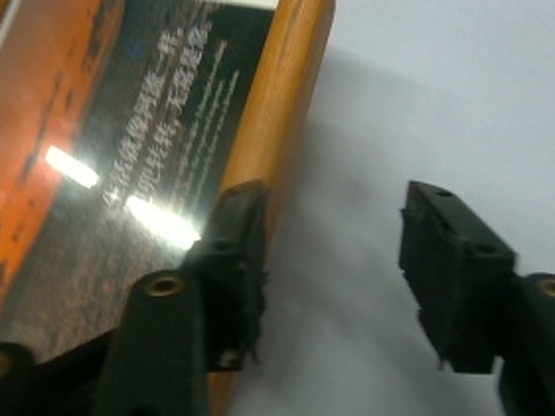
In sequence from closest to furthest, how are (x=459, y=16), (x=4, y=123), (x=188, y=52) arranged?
1. (x=188, y=52)
2. (x=4, y=123)
3. (x=459, y=16)

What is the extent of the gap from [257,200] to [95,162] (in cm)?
4.9

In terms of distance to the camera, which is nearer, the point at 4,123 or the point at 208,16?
the point at 208,16

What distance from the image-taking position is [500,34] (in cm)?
18.4

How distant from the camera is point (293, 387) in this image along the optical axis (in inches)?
5.15

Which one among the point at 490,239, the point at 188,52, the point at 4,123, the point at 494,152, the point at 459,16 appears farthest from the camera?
the point at 459,16

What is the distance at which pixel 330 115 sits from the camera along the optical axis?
0.174 metres

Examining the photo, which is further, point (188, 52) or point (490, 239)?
point (188, 52)

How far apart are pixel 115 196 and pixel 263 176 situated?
0.051 m

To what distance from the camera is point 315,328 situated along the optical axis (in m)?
0.138

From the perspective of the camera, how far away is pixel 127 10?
12.0 cm

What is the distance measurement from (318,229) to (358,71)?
7.6cm

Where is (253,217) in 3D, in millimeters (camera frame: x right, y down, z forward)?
(-4, 2, 81)

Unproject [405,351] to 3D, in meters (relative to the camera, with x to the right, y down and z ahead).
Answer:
(0.040, 0.044, 0.132)

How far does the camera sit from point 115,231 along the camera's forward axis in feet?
0.396

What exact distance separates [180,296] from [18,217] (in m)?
0.085

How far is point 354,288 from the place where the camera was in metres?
0.142

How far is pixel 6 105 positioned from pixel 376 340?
0.136 m

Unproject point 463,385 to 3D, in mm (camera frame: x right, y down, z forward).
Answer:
(55, 53, 126)

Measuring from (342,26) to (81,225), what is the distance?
14.3 centimetres

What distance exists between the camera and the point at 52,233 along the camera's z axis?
124mm

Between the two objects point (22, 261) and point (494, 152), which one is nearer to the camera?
point (22, 261)

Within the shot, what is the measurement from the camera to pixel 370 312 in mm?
138
